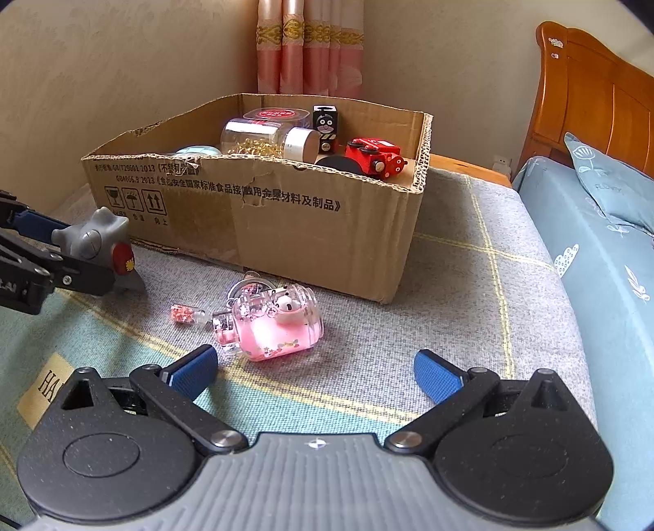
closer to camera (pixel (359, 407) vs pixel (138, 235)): pixel (359, 407)
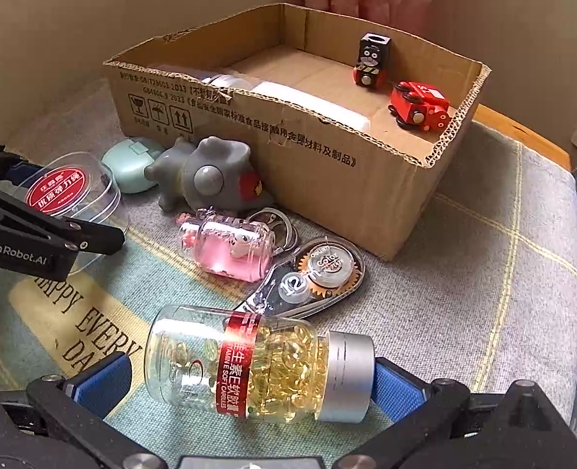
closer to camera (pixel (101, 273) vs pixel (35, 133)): pixel (101, 273)
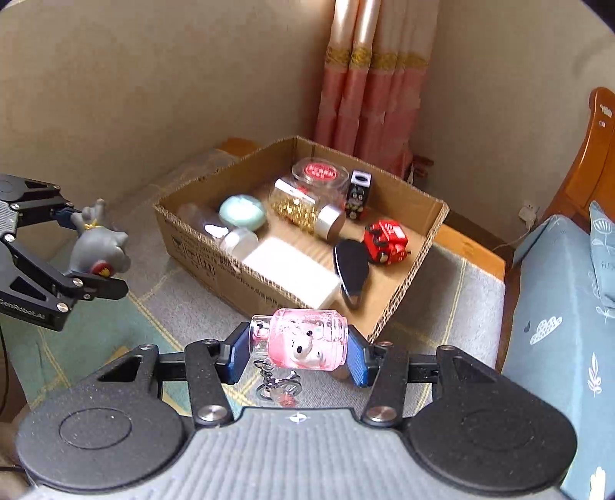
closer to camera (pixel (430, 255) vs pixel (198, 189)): pixel (198, 189)
